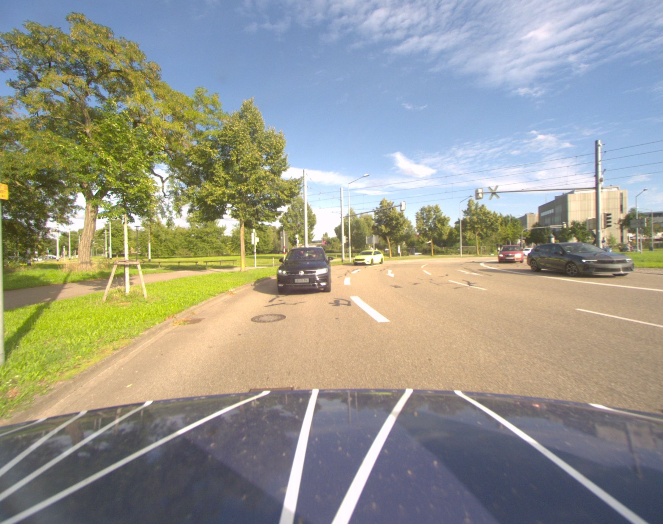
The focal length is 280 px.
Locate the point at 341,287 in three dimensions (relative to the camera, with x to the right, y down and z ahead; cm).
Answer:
(36, 107, 1192)

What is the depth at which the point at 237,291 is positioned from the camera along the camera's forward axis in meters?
10.8

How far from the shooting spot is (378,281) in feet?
44.4

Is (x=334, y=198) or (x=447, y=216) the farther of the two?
(x=447, y=216)

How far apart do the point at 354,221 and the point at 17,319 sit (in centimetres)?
4341

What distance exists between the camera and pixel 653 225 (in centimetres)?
6830

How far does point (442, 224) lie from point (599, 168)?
25.6 meters

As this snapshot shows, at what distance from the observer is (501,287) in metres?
10.8

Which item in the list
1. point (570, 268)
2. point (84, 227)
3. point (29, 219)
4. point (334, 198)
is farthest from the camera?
point (334, 198)

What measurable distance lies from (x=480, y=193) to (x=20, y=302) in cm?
2920

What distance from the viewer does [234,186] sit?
48.0 feet

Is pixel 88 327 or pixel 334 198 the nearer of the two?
pixel 88 327

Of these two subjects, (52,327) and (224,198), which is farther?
(224,198)

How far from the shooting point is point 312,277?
29.4 feet

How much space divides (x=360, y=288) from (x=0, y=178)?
19.5 m

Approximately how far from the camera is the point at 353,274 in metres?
18.0

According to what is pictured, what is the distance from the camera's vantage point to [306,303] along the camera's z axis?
8524mm

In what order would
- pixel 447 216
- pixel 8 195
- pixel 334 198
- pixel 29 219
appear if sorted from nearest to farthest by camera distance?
pixel 8 195, pixel 29 219, pixel 334 198, pixel 447 216

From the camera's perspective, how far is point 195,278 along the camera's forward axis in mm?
15241

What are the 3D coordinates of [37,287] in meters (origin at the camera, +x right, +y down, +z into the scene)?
(-12.70, 1.11, 11.28)

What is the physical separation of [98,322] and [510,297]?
10761 mm

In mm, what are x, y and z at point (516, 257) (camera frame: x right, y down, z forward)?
(14503, -377, 22870)

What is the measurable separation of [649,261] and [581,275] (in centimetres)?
1152
